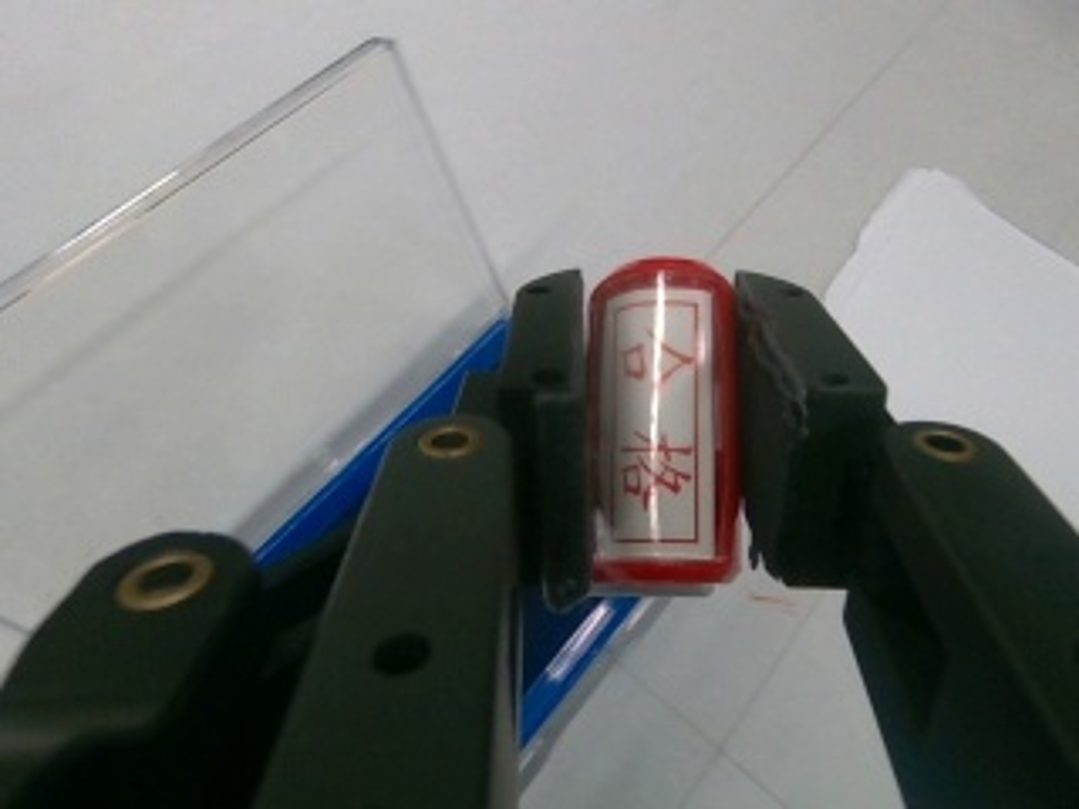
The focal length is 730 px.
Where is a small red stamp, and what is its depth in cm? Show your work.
Location: (662, 443)
Edge pixels: (664, 261), (664, 584)
Span in pixels = 584 - 261 = 323 px
Physical span ~ 4.7 cm
Distance = focal length * physical span / span in pixels = 730 * 4.7 / 323 = 10.6 cm
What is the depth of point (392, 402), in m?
0.220
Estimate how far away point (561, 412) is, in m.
0.084
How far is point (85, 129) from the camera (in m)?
0.254
